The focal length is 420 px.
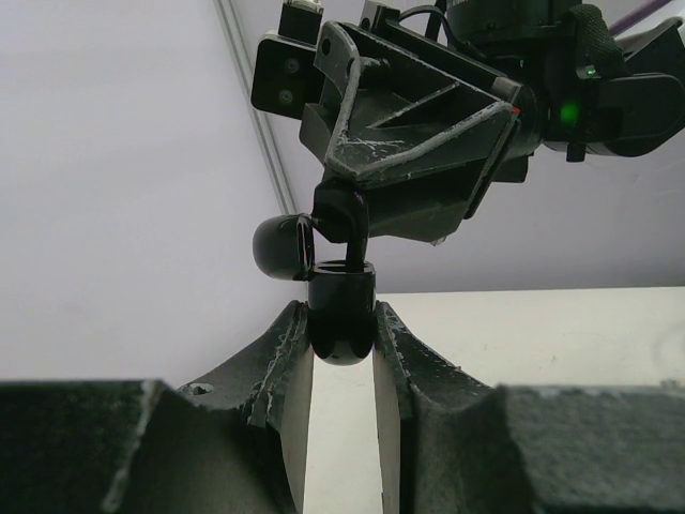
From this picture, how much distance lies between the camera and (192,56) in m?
0.766

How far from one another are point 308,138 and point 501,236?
623mm

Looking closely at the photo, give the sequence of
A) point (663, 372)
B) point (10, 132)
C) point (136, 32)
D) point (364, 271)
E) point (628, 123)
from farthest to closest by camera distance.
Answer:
1. point (136, 32)
2. point (10, 132)
3. point (663, 372)
4. point (628, 123)
5. point (364, 271)

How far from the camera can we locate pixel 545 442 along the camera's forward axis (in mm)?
31

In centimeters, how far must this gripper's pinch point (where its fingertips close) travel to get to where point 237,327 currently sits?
70.6

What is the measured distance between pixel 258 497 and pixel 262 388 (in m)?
0.018

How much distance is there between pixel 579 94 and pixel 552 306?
1.624ft

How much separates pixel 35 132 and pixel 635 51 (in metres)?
0.647

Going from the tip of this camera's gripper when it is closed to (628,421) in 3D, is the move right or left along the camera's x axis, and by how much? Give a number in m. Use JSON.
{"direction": "right", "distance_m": 0.022}

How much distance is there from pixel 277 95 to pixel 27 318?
0.486m

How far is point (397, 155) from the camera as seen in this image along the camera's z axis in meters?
0.128

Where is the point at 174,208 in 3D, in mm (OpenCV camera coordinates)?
(-287, -90, 715)

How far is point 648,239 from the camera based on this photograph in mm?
653

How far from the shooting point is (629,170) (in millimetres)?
629

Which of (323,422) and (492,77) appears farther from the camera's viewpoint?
(323,422)

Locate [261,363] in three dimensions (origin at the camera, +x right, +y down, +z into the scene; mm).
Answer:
(-17, 22, 89)

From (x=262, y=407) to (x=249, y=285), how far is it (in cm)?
80.7

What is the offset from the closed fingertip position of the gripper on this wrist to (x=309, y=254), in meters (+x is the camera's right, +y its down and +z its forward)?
(-0.010, -0.020, -0.026)

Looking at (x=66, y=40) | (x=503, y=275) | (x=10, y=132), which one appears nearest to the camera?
(x=10, y=132)

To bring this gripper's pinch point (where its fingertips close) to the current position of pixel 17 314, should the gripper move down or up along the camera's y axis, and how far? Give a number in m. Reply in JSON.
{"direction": "down", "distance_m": 0.048}

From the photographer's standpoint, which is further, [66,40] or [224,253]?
[224,253]

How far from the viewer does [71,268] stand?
572 millimetres

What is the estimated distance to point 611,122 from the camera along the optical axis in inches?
9.27

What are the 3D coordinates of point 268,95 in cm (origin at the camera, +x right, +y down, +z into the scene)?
(-4.4, -9.7, 24.5)

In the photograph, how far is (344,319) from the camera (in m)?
0.117

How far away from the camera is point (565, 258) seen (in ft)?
2.368

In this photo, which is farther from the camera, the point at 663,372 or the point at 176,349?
the point at 176,349
